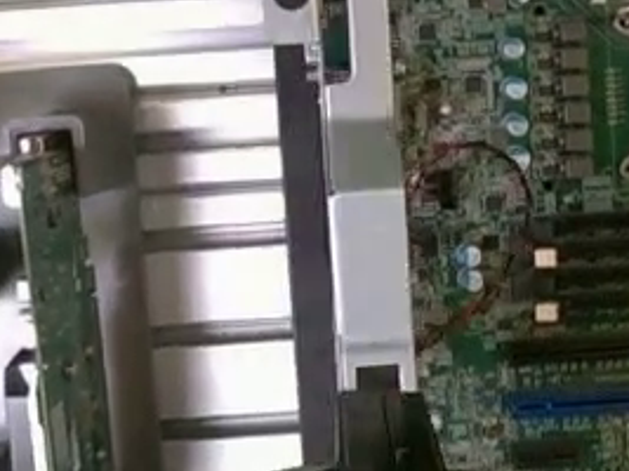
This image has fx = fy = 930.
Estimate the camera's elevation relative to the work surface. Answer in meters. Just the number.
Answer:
0.376
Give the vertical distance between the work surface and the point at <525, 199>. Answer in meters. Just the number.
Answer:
0.019
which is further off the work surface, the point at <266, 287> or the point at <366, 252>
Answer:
point at <366, 252>
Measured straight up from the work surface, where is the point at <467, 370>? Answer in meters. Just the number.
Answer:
0.017
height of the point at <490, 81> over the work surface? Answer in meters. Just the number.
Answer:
0.019
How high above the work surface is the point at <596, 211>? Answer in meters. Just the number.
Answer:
0.018
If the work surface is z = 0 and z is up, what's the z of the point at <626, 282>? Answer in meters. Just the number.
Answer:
0.020
